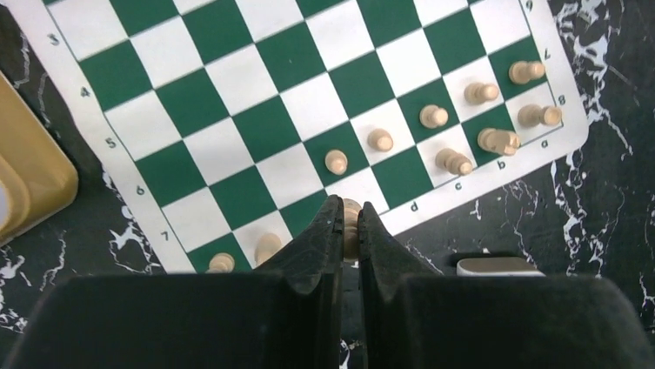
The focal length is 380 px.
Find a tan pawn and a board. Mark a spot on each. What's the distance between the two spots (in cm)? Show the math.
Tan pawn: pixel (497, 140), depth ≈ 25.6 cm
Board: pixel (231, 60), depth ≈ 25.4 cm
Difference across the image ≈ 18.9 cm
Depth difference = 25.6 - 25.4 = 0.2 cm
Total distance = √(difference across the image² + depth difference²) = √(18.9² + 0.2²) = 18.9 cm
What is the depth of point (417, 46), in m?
0.266
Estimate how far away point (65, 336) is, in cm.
3.0
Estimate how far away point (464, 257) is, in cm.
29.6
